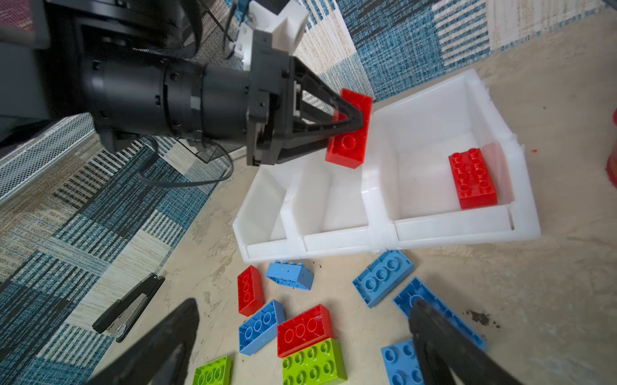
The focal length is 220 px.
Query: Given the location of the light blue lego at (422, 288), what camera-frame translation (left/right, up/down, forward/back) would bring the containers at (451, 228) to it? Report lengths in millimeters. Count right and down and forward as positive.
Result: -23, 54, 6
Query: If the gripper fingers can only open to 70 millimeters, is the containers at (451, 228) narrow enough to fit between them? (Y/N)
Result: N
